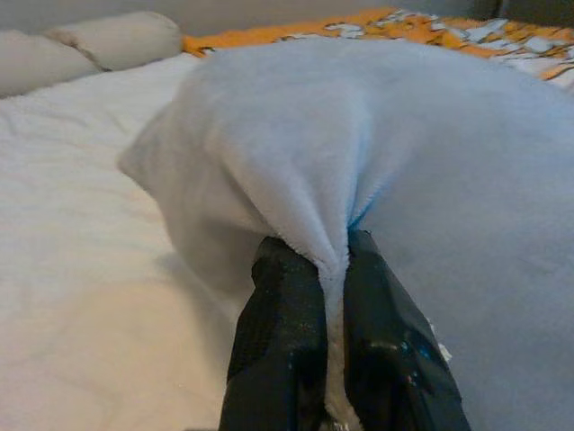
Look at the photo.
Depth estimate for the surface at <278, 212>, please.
0.082 m.
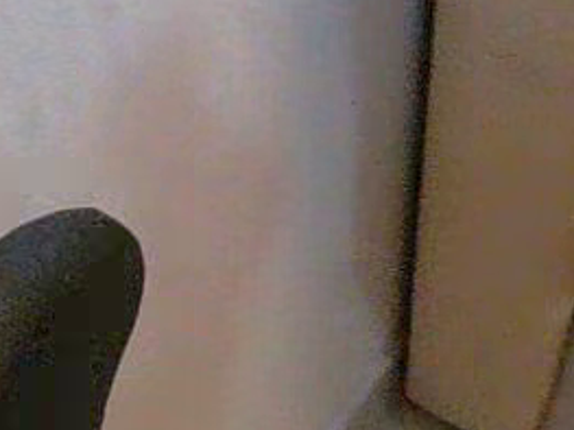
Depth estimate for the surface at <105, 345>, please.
0.091 m.
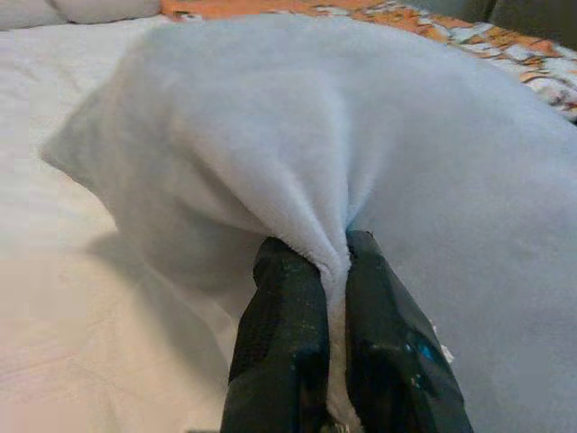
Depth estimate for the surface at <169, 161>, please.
0.121 m.
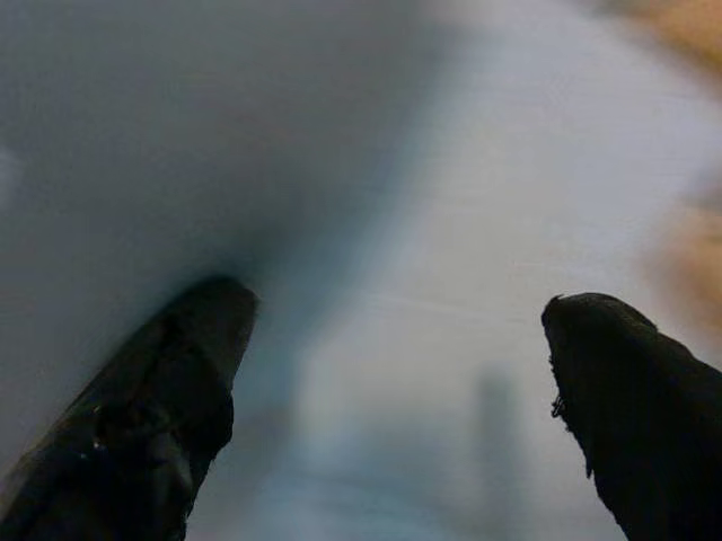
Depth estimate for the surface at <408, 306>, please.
0.177 m.
